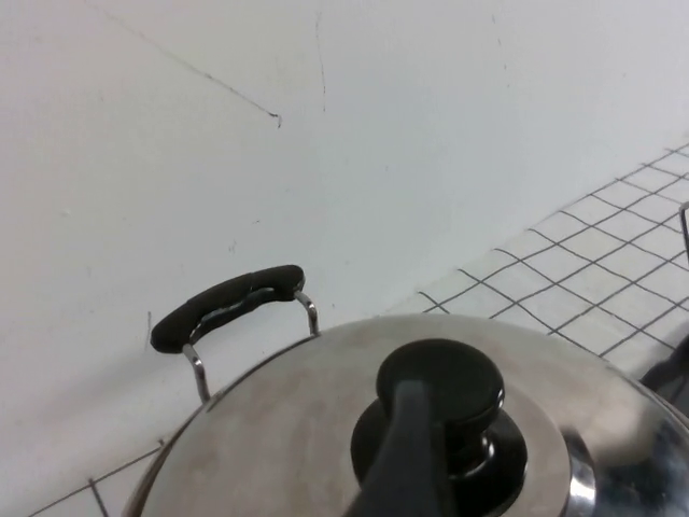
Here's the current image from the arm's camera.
Need depth of point (226, 183) from the camera.
A. 426 mm
B. 713 mm
A
Camera distance of point (661, 293)?
A. 537 mm
B. 2148 mm
C. 1074 mm
A
What's the camera's distance to point (418, 450)?
A. 175 mm
B. 43 mm
C. 87 mm
D. 354 mm
C
what's the real distance point (116, 477) to point (418, 450)
A. 823 mm
B. 400 mm
B
Estimate the distance between the camera and point (186, 148).
A. 731 mm
B. 400 mm
C. 1336 mm
B
